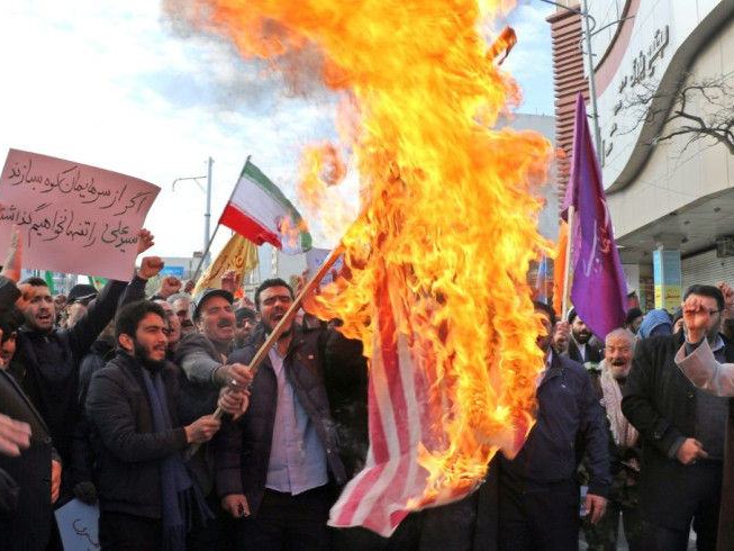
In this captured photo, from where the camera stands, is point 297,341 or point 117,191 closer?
point 297,341

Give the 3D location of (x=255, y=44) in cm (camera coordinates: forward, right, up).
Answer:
(344, -51, 105)

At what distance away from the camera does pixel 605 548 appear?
5459 millimetres

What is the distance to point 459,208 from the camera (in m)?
3.44

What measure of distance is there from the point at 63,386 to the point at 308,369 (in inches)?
62.6

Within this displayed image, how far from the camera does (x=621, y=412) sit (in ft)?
17.6

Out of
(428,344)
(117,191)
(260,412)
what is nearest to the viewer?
(428,344)

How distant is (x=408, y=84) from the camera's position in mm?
3387

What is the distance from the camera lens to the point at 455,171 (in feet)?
11.2

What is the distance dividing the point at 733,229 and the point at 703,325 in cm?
2253

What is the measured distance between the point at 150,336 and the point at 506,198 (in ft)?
7.10

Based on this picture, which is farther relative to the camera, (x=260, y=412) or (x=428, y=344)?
(x=260, y=412)

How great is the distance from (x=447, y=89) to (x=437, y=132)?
207 mm

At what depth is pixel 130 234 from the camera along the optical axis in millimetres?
5104

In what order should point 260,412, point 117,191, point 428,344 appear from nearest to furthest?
point 428,344
point 260,412
point 117,191

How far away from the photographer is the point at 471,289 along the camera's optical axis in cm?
347

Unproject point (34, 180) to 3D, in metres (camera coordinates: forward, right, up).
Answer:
(4.91, -2.18, 0.62)

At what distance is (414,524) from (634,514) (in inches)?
67.6

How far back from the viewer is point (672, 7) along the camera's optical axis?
19.5 m

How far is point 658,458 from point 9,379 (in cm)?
381

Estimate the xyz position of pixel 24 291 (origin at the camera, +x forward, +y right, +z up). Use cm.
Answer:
(471, -215, -10)

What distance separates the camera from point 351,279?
12.2ft
